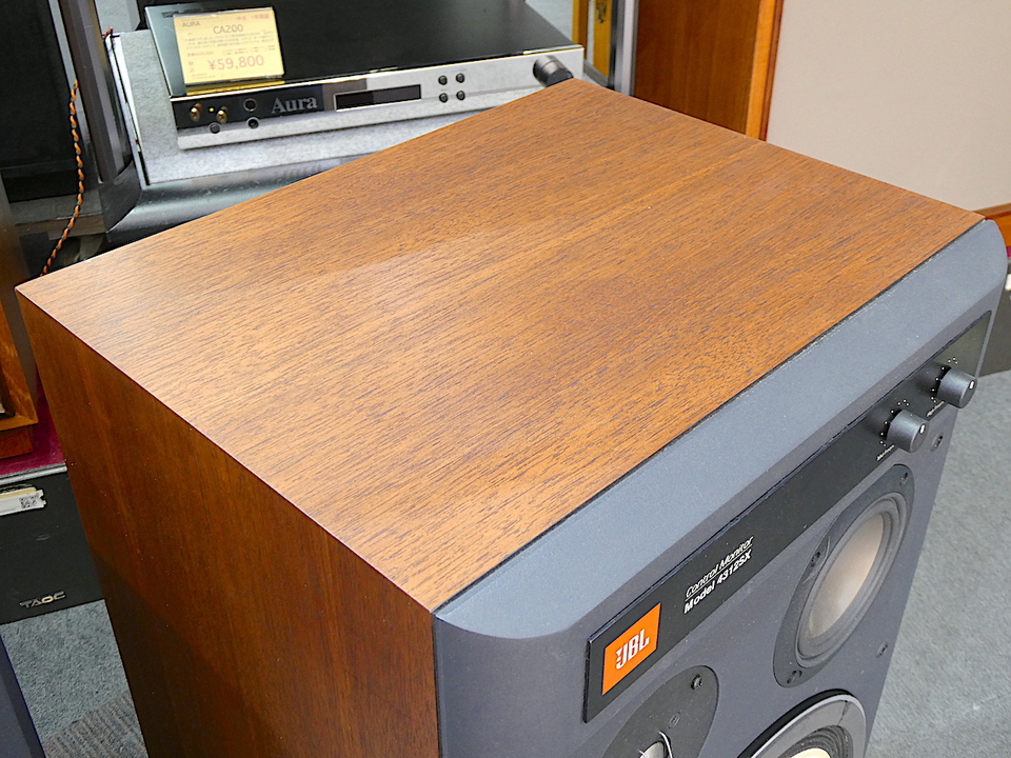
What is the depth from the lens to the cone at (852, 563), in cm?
51.5
